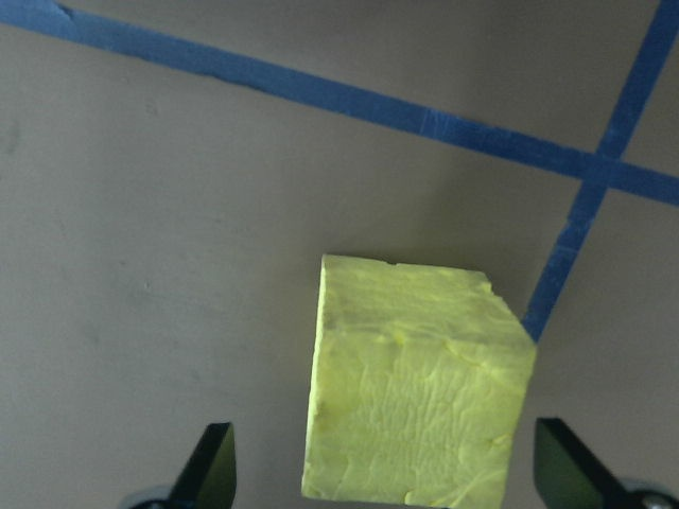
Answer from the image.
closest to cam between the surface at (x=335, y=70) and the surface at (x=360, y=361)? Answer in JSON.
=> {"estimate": "surface at (x=360, y=361)"}
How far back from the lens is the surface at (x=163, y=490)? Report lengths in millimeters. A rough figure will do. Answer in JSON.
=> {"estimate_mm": 225}
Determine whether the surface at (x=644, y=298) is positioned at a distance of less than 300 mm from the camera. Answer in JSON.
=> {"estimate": true}
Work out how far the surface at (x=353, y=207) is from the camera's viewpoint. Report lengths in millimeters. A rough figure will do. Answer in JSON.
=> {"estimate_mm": 179}
